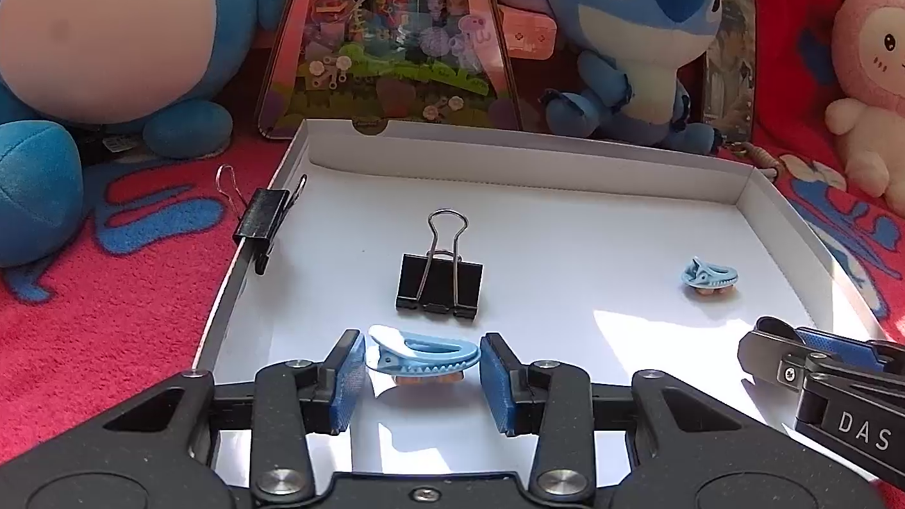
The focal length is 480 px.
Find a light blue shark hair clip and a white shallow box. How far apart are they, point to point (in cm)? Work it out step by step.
Light blue shark hair clip: pixel (425, 359), depth ≈ 15.1 cm
White shallow box: pixel (768, 202), depth ≈ 25.5 cm
Offset across the image ≈ 23.3 cm
Depth offset = 25.5 - 15.1 = 10.4 cm
Total distance = √(offset across the image² + depth offset²) = √(23.3² + 10.4²) = 25.5 cm
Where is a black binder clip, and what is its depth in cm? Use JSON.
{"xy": [440, 282], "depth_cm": 19.1}
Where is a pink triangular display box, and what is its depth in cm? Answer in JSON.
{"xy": [393, 16], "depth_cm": 28.5}
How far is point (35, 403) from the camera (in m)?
0.130
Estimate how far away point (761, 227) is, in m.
0.260
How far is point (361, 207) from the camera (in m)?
0.244
